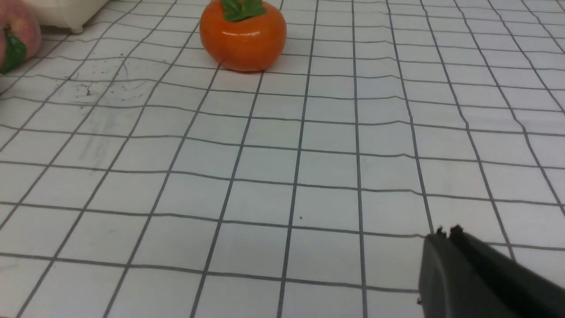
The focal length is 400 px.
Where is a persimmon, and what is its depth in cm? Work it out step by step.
Pixel: (242, 23)
Endpoints: (200, 35), (286, 35)
Size in the image = 286 − 200 = 86 px
Real size ≈ 8.3 cm
Distance = focal length × real size / size in the image = 400 × 8.3 / 86 = 38.6 cm
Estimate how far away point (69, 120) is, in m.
0.35
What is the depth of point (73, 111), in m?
0.36
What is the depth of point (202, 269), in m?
0.25
